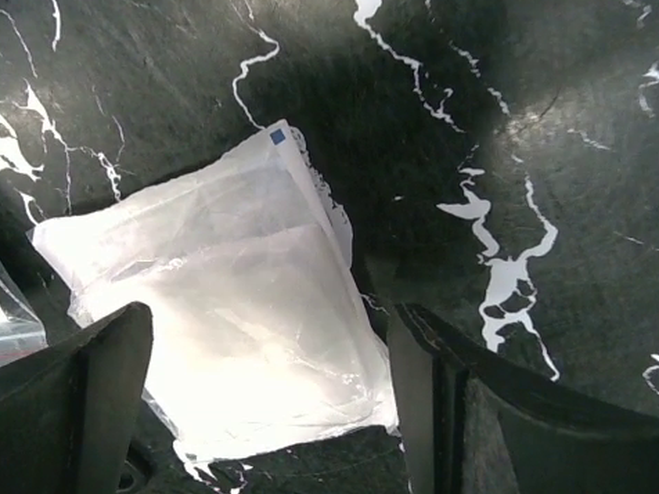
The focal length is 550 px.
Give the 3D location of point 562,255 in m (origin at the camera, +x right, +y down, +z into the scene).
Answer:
(0.065, 0.002, 0.155)

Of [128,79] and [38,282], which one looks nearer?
[128,79]

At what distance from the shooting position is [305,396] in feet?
0.570

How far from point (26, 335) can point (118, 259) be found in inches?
1.88

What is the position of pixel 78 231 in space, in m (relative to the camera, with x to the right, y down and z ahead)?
(-0.079, -0.005, 0.167)

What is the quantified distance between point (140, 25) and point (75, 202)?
61 mm

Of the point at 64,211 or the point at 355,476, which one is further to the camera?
the point at 355,476

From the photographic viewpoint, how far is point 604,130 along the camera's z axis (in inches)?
5.39

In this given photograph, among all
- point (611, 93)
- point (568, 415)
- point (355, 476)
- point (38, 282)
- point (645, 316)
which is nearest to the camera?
point (568, 415)

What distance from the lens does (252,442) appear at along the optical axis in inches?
7.52

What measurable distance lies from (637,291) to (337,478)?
12.9 centimetres

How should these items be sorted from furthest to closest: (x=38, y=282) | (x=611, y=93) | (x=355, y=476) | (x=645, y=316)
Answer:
(x=355, y=476) > (x=38, y=282) > (x=645, y=316) > (x=611, y=93)

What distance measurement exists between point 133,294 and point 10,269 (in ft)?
0.189

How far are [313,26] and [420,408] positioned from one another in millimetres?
92

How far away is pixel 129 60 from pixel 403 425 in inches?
4.60

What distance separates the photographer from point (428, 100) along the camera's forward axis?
5.45 inches

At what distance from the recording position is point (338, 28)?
133 mm

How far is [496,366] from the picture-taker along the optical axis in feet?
0.319

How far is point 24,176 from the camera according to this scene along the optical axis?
6.48 inches

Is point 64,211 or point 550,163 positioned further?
point 64,211

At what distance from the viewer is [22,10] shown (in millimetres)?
139

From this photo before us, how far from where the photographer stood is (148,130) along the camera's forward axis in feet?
0.498

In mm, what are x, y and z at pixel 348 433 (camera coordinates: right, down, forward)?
(7, 69, 202)
